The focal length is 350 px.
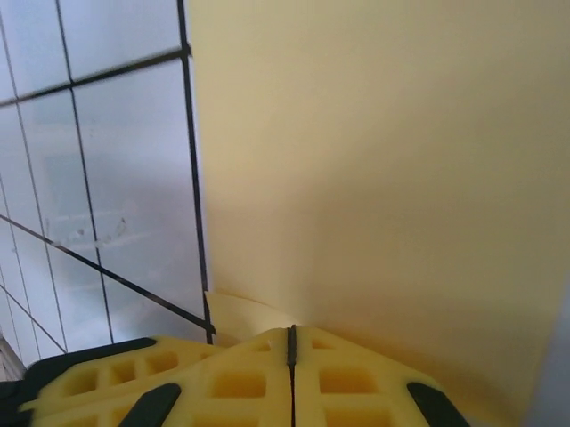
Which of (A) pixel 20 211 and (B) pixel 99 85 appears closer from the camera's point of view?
(B) pixel 99 85

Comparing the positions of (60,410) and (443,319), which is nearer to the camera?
(443,319)

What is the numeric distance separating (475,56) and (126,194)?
0.480ft

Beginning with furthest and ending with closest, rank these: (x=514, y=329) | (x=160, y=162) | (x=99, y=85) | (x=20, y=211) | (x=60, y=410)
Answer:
(x=20, y=211)
(x=99, y=85)
(x=160, y=162)
(x=60, y=410)
(x=514, y=329)

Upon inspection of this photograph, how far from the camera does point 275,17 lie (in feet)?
0.289

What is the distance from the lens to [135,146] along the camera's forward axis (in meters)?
0.147

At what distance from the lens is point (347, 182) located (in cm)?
8.4

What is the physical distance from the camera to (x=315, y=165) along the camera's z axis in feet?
0.293

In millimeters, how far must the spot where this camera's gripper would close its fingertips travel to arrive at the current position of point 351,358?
25

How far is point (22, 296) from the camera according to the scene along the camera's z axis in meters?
0.360

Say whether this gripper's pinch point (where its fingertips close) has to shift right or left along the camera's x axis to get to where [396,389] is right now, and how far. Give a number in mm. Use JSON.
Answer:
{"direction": "right", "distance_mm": 17}

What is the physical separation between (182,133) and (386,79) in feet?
0.250

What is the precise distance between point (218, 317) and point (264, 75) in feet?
0.284

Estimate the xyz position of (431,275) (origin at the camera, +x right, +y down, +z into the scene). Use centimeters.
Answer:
(3.2, 1.3, 7.5)

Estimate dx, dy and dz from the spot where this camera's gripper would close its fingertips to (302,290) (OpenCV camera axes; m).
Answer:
(0.003, -0.013, 0.008)

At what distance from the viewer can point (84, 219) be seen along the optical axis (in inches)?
7.95

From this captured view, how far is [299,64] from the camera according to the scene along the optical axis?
0.284ft

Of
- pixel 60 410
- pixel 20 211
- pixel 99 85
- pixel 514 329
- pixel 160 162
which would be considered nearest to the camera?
pixel 514 329

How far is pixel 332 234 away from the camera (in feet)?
0.296

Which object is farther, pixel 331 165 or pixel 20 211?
pixel 20 211

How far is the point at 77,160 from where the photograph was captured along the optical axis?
19.1 cm

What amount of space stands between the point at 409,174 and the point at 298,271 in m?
0.042

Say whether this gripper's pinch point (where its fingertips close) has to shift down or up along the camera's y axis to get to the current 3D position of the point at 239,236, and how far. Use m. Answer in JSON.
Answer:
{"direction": "up", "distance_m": 0.028}

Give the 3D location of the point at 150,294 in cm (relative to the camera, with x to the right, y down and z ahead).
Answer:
(-6.3, 3.6, 16.5)

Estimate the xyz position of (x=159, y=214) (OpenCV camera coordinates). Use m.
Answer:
(-0.051, -0.001, 0.145)

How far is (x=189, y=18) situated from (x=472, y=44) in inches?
3.35

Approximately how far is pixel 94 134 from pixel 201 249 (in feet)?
0.299
